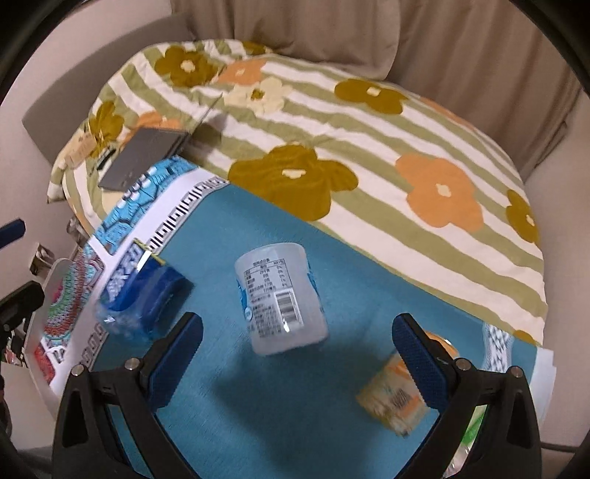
depth from camera for the point at [121, 342]
I need it in millimeters. Leave out the unit.
Answer: 170
Tell me the distance between the point at [103, 223] and the pale cup near [281, 299]. I need it in millimeters. Leave out the unit.
Answer: 285
